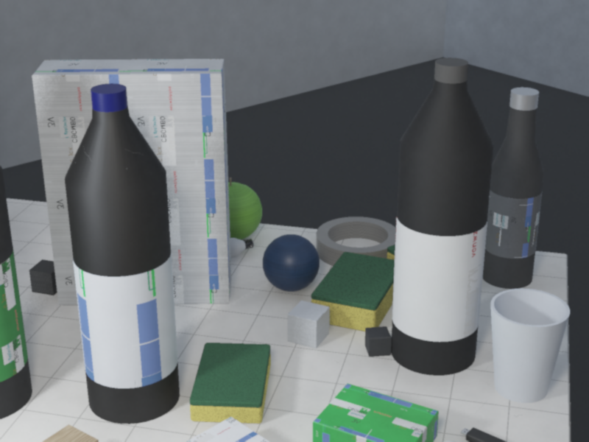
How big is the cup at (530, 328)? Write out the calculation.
Actual span ≈ 10.9 cm
Opposite edges: (530, 289), (530, 402)
Span in the image = 402 - 289 = 113 px
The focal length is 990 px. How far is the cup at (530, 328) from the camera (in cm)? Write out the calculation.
Distance from the camera = focal length × actual span / span in the image = 990 × 10.9 / 113 = 95.5 cm
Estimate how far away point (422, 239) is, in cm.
93.8
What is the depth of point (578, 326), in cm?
260.1
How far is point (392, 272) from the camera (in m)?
1.123
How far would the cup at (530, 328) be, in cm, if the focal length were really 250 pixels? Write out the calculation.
Distance from the camera = focal length × actual span / span in the image = 250 × 10.9 / 113 = 24.1 cm
